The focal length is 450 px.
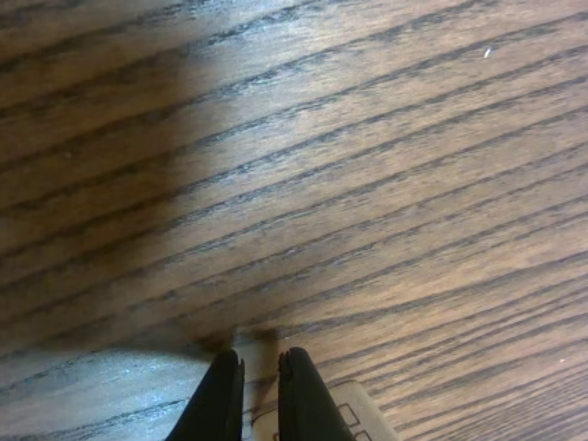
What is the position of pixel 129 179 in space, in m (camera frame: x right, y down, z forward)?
(-0.030, -0.008, 0.080)

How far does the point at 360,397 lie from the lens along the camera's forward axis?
0.374 feet

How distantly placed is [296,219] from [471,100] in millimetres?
46

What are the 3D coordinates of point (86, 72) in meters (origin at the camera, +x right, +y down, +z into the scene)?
(-0.035, -0.025, 0.072)

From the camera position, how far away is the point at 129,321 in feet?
0.294

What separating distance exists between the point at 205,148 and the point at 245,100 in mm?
12

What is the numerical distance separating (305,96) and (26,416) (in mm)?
87

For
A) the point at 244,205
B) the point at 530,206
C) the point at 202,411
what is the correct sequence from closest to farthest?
the point at 202,411 → the point at 244,205 → the point at 530,206

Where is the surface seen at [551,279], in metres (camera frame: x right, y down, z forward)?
(0.071, 0.016, 0.131)

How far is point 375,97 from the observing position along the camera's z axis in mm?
92

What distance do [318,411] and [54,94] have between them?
0.216 feet

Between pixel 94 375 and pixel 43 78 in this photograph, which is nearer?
pixel 43 78

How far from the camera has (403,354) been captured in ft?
0.396

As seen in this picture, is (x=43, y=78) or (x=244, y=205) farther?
(x=244, y=205)

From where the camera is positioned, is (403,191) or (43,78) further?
(403,191)

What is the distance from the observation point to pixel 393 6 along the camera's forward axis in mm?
87

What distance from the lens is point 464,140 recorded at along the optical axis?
0.104m

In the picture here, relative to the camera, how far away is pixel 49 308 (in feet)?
0.272

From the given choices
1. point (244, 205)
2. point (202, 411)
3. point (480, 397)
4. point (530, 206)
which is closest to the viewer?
point (202, 411)

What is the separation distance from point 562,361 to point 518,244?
5.2 cm

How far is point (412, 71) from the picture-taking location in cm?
9.3

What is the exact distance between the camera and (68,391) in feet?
0.296

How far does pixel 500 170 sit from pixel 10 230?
10.6 cm
